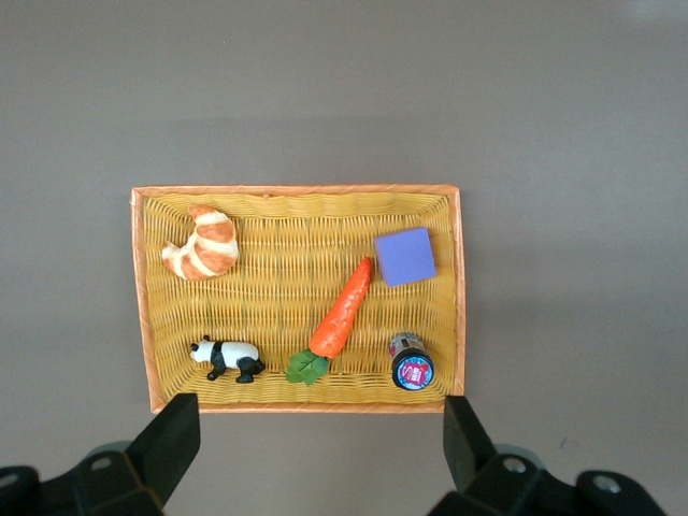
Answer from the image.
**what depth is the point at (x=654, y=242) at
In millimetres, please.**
about 566mm

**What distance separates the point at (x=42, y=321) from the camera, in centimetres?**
about 57.0cm

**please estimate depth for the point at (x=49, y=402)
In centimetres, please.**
about 58.1cm

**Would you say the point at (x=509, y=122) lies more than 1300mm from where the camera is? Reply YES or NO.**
NO

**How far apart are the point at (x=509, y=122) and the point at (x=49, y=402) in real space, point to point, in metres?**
about 0.740m

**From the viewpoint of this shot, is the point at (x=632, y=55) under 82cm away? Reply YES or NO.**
YES

